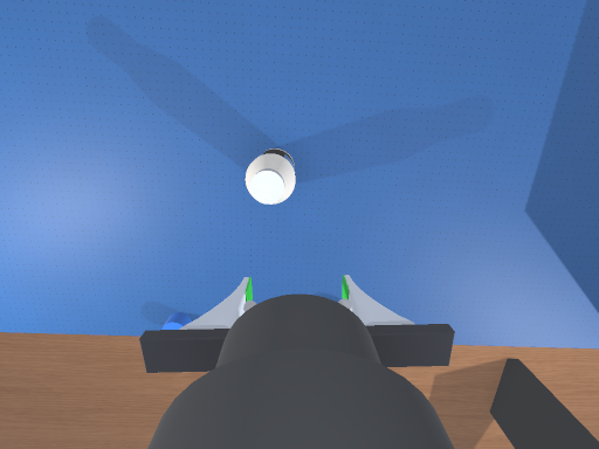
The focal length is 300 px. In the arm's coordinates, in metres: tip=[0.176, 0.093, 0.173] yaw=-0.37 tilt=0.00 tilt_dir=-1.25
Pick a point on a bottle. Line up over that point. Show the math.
Bottle: at (269, 179)
Spot straight below the gripper: (294, 192)
Gap right in the image ≈ -0.022 m
Gap up in the image ≈ 0.039 m
Image right, in the arm's axes = (cos(yaw), sin(yaw)) = (cos(-0.37), sin(-0.37)) = (0.932, -0.362)
Image up, in the arm's axes = (-sin(yaw), cos(yaw)) = (0.362, 0.932)
Move = gap right × image right + gap up × image up = -0.022 × (0.932, -0.362) + 0.039 × (0.362, 0.932) = (-0.006, 0.044) m
New position = tip + move = (0.176, 0.093) + (-0.006, 0.044) = (0.170, 0.137) m
Distance to move = √((-0.006)² + 0.044²) = 0.044 m
Lined up already (within 0.02 m)? 0.044 ≥ 0.02, so no
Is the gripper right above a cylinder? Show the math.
Cylinder: at (177, 320)
Spot straight below the gripper: (294, 192)
Gap right in the image ≈ -0.171 m
Gap up in the image ≈ -0.178 m
Image right, in the arm's axes = (cos(yaw), sin(yaw)) = (cos(-0.37), sin(-0.37)) = (0.932, -0.362)
Image up, in the arm's axes = (-sin(yaw), cos(yaw)) = (0.362, 0.932)
Move = gap right × image right + gap up × image up = -0.171 × (0.932, -0.362) + (-0.178) × (0.362, 0.932) = (-0.224, -0.104) m
New position = tip + move = (0.176, 0.093) + (-0.224, -0.104) = (-0.048, -0.011) m
Distance to move = √((-0.224)² + (-0.104)²) = 0.247 m
Lined up (within 0.02 m)? 0.247 ≥ 0.02, so no
